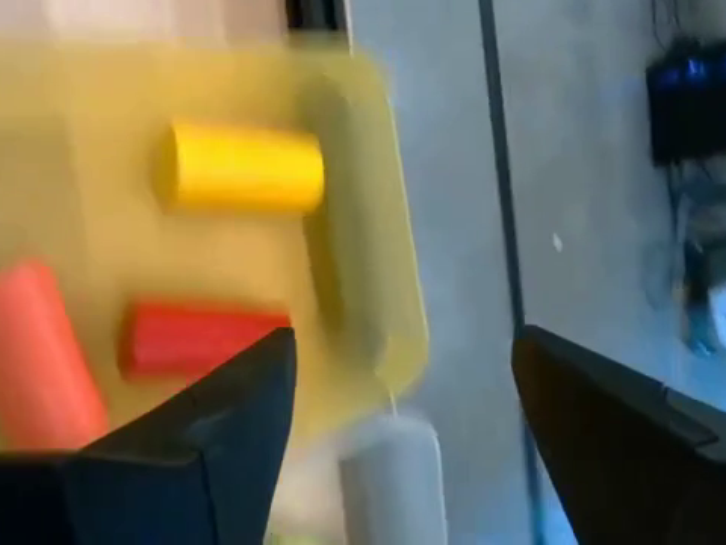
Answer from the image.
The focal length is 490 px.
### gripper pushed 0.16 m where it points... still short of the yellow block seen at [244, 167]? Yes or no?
No

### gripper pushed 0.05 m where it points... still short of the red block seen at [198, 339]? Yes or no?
Yes

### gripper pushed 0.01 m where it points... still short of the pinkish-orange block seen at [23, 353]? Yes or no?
Yes

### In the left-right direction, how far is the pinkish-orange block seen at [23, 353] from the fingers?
0.110 m to the left

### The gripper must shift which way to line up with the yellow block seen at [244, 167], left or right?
Left

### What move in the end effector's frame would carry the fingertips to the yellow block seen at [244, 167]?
0.052 m to the left; 0.028 m up; 0.091 m forward

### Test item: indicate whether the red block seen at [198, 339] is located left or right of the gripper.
Left

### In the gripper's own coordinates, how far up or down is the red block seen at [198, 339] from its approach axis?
0.032 m down

